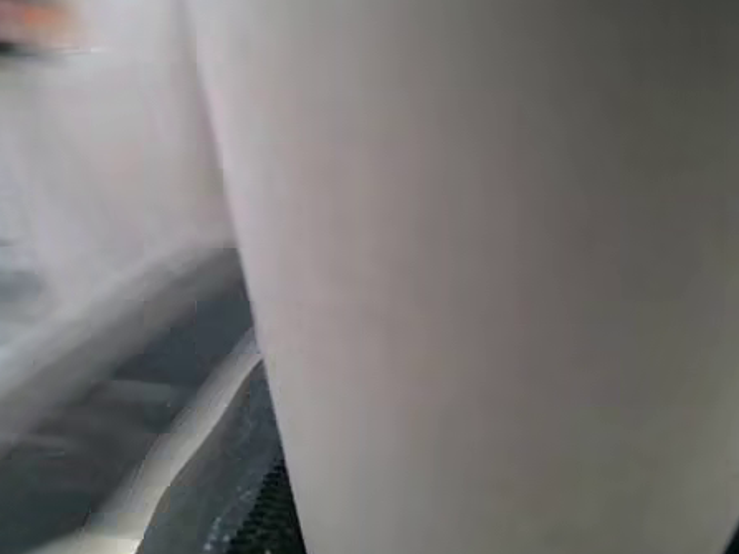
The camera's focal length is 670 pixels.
Between the spot at pixel (713,232) and the spot at pixel (90,516), the object deeper in the scene is the spot at pixel (90,516).
The spot at pixel (422,308) is at a depth of 2.1 inches.
From the look of it, the spot at pixel (162,508) is 2.5 inches from the camera.
